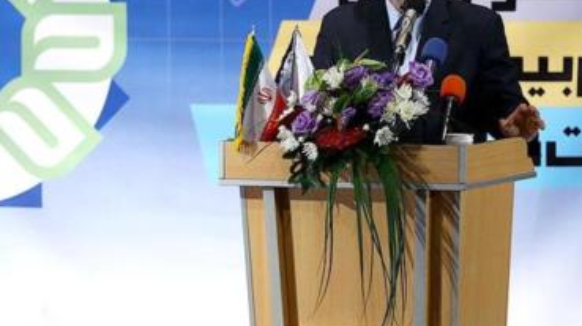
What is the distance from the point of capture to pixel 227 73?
41.3 ft

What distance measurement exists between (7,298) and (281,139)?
436cm

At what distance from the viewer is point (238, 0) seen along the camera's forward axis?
1257 centimetres

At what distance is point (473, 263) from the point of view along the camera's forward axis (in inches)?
343

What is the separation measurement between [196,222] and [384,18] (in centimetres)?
332

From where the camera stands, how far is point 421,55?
872cm

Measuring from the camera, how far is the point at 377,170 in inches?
326

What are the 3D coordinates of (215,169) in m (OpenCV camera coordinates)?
(-0.26, 0.02, 12.62)

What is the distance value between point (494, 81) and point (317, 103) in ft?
3.68

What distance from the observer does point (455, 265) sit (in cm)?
851

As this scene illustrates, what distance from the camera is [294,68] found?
8.78 m

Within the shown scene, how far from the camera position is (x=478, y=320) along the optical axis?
8832 mm

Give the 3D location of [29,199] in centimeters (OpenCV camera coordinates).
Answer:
(-91, 13, 1267)

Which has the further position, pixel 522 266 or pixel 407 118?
pixel 522 266

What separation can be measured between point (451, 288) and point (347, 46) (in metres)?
1.11

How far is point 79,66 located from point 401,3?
3814 millimetres

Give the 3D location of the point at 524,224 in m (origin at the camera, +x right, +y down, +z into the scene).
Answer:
(0.79, 0.21, 12.33)

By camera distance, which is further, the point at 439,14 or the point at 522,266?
the point at 522,266

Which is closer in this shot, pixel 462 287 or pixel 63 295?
pixel 462 287

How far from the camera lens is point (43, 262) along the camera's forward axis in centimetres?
1267

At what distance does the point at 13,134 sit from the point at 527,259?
6.07 ft
